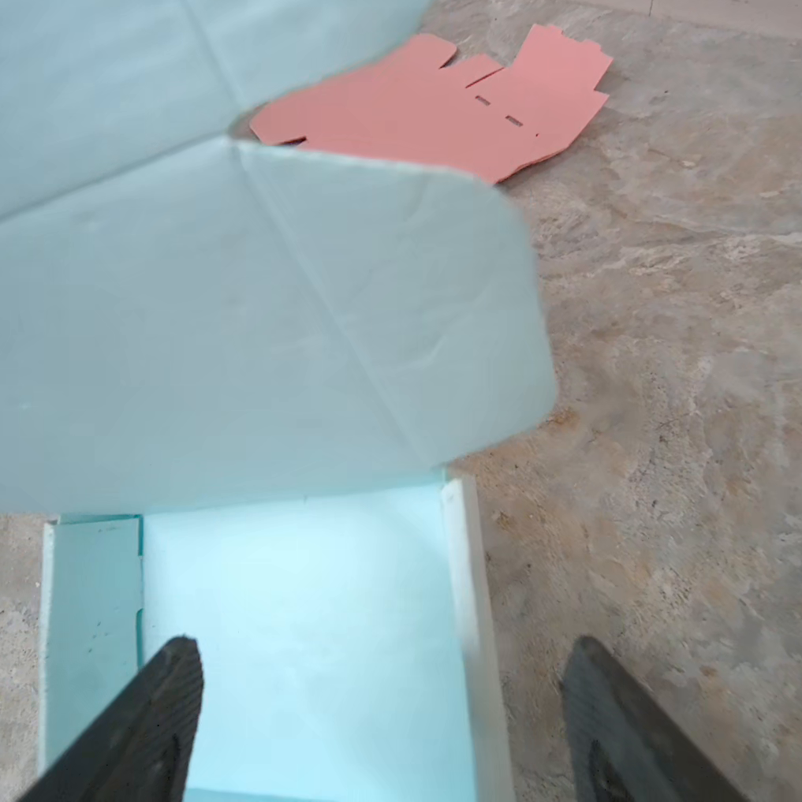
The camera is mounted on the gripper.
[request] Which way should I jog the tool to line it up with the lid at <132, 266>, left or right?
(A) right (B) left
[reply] B
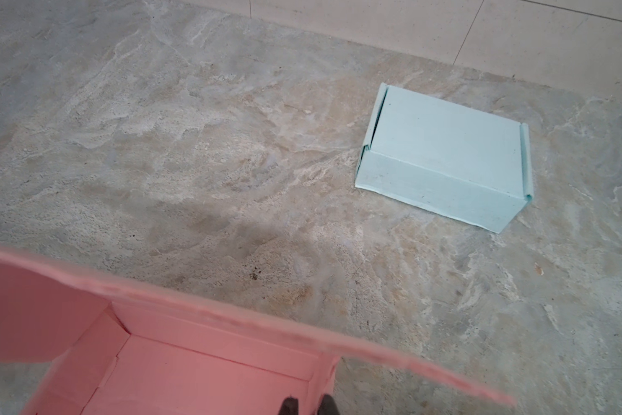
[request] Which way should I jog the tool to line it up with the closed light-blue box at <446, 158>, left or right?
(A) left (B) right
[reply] B
